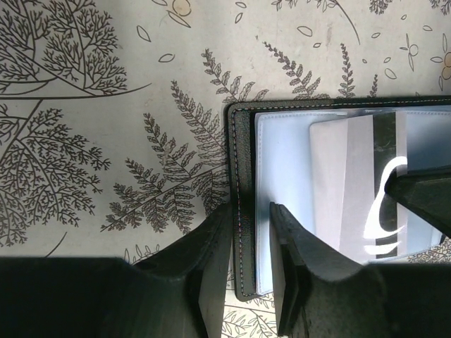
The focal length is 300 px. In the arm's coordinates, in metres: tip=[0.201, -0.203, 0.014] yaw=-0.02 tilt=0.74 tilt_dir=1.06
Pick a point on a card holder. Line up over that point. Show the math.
Card holder: pixel (240, 113)
Spot straight below the gripper: (248, 207)
Error right in the image: about -0.004 m
Error up in the image: about 0.047 m
Image right, in the arm's axes = (cos(yaw), sin(yaw)) = (cos(-0.02), sin(-0.02)) = (1.000, -0.020)
Image up, in the arm's axes = (-sin(yaw), cos(yaw)) = (0.020, 1.000)
Move = error right * image right + error up * image up = -0.004 * (1.000, -0.020) + 0.047 * (0.020, 1.000) = (-0.003, 0.047) m
Target = tip + move = (0.201, -0.203) + (-0.003, 0.047) = (0.198, -0.156) m
Distance to move = sqrt((-0.003)^2 + 0.047^2) = 0.047 m
Lined up to begin with (within 0.02 m)? 0.047 >= 0.02, so no
